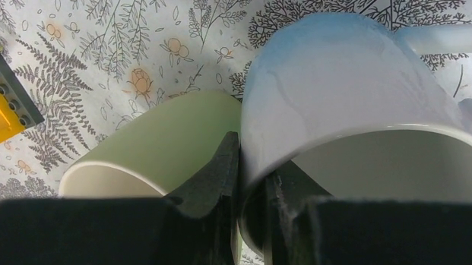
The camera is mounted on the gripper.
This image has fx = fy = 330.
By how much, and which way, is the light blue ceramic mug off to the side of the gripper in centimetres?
2.7 centimetres to the right
